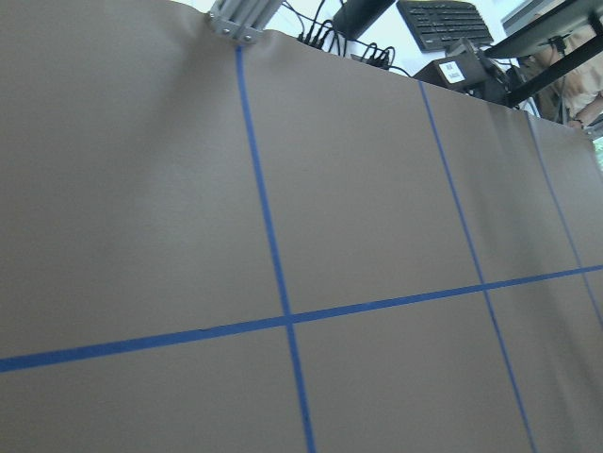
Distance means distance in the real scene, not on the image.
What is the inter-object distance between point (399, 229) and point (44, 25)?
1.612ft

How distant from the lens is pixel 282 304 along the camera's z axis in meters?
0.479

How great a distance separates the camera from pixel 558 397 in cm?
72.9

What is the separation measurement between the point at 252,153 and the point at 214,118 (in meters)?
0.059

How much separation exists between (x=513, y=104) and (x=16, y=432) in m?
1.280

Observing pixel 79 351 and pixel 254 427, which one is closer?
pixel 79 351

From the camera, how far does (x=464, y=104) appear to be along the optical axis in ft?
2.930

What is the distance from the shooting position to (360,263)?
0.569 m

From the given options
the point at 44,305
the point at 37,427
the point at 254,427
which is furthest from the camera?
the point at 254,427

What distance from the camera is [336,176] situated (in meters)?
0.600

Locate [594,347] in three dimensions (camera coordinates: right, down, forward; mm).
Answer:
(581, 237, 864)

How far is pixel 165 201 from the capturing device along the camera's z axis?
440mm

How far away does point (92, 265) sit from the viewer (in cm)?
38.0

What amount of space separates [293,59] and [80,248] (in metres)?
0.404

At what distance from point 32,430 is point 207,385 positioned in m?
0.139

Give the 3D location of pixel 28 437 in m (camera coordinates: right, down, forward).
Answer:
(-0.198, 0.151, 0.315)

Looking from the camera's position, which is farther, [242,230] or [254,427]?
[242,230]

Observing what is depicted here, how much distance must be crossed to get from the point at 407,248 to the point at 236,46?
1.191ft

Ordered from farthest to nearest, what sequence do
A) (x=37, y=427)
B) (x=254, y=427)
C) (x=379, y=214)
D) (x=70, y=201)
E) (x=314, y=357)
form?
(x=379, y=214) → (x=314, y=357) → (x=254, y=427) → (x=70, y=201) → (x=37, y=427)

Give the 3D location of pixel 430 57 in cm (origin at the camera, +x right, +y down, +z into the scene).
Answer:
(32.6, -43.3, 110.7)

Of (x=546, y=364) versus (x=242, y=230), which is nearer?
(x=242, y=230)

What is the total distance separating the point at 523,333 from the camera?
2.405ft

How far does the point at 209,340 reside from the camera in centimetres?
41.7
